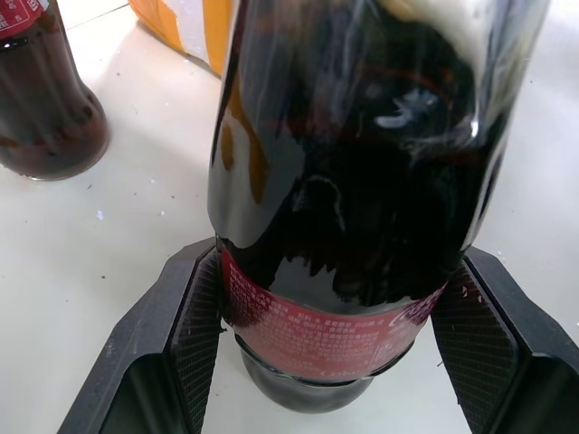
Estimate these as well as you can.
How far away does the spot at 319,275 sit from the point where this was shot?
5.8 cm
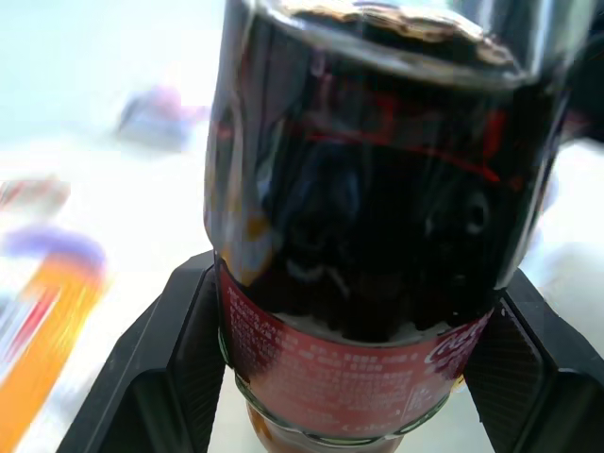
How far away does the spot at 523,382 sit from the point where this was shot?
6.2 cm
